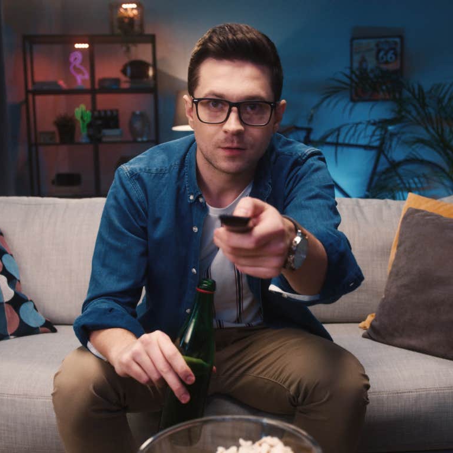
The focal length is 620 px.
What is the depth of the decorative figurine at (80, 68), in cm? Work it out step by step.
Edges: (73, 50), (83, 87)
Real span ≈ 28.8 cm
Span in the image = √((83 − 73)² + (87 − 50)²) = 38 px
Distance = focal length × real span ÷ span in the image = 620 × 28.8 ÷ 38 = 469.9 cm
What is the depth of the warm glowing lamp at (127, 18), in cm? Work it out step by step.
Edges: (127, 0), (127, 35)
Real span ≈ 25.1 cm
Span in the image = 35 − 0 = 35 px
Distance = focal length × real span ÷ span in the image = 620 × 25.1 ÷ 35 = 444.6 cm
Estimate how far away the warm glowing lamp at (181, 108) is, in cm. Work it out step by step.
Edges: (179, 90), (185, 131)
Real span ≈ 28.6 cm
Span in the image = √((185 − 179)² + (131 − 90)²) = 41 px
Distance = focal length × real span ÷ span in the image = 620 × 28.6 ÷ 41 = 432.5 cm
